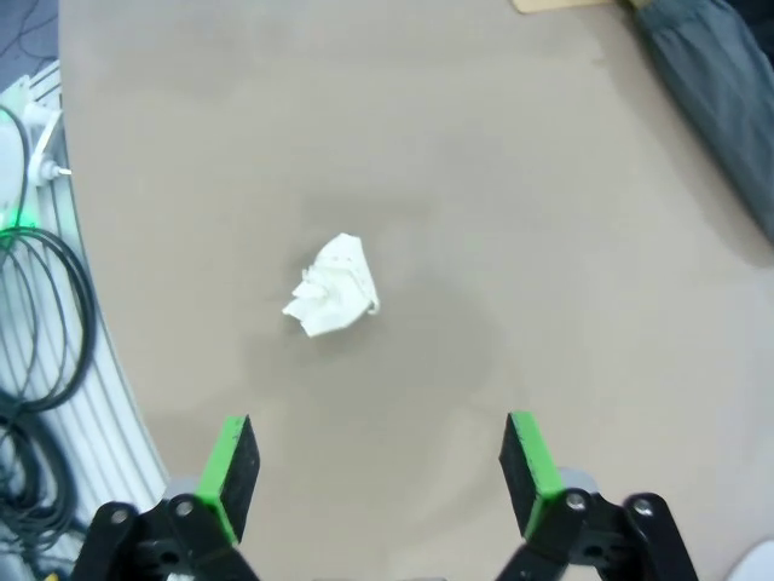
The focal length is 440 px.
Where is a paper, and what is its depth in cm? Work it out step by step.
Location: (334, 295)
Opposite edges: (292, 296), (369, 272)
Span in the image = sqrt((369 - 292)^2 + (296 - 272)^2) = 81 px
Physical span ≈ 4.9 cm
Depth = focal length * physical span / span in the image = 440 * 4.9 / 81 = 26.6 cm
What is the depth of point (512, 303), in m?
0.28
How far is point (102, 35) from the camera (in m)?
0.26
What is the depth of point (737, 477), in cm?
29.3
